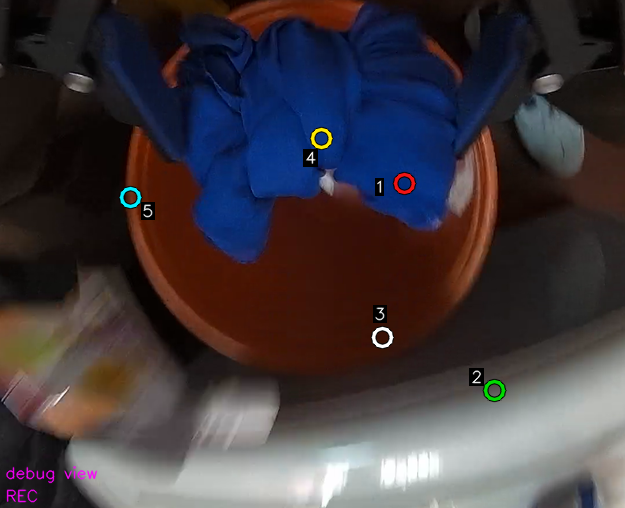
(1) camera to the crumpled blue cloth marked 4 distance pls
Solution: Roughly 9.7 centimeters from the viewpoint.
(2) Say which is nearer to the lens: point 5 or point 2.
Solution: It looks like point 2 is nearer.
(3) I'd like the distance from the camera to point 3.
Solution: Maybe 20.5 centimeters.
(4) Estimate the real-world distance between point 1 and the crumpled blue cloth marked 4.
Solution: ~2.8 centimeters
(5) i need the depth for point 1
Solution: Roughly 10.2 centimeters.
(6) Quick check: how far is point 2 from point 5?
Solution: It comes to 22.2 centimeters.
